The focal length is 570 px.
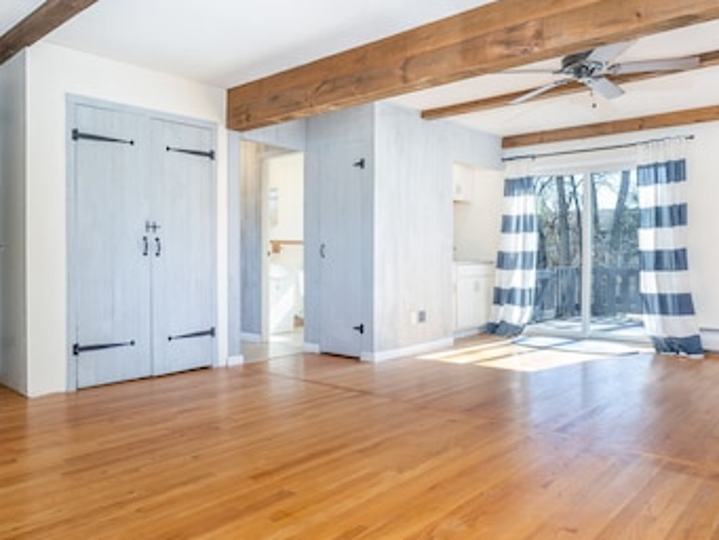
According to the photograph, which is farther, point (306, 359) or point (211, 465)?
point (306, 359)

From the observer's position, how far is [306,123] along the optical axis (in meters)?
5.93

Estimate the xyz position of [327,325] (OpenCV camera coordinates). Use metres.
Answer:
(-0.33, 0.56, 5.75)

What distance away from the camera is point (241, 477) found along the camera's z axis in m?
2.56

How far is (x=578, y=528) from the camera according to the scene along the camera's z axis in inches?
84.4

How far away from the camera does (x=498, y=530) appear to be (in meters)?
2.11

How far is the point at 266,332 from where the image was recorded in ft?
22.1

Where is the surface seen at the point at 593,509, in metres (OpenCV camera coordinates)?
(0.91, 0.94, 2.31)

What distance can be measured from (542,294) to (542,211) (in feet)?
3.36

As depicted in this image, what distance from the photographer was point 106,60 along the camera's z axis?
4.23m

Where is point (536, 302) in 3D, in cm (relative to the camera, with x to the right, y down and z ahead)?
(216, 40, 718)

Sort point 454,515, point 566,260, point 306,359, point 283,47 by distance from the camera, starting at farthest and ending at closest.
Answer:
1. point 566,260
2. point 306,359
3. point 283,47
4. point 454,515

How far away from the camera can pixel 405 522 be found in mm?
2165

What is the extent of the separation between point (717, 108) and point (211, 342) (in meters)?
5.31

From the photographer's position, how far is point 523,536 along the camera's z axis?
6.79ft

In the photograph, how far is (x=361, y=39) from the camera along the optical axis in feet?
12.7

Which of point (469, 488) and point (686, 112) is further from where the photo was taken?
point (686, 112)

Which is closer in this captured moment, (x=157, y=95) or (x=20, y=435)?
(x=20, y=435)

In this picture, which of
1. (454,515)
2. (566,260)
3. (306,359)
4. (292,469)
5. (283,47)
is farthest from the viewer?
(566,260)

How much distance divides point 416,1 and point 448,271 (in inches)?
135

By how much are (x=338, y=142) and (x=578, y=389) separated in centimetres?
311

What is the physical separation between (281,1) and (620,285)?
513 centimetres

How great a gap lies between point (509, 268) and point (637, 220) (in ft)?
4.83
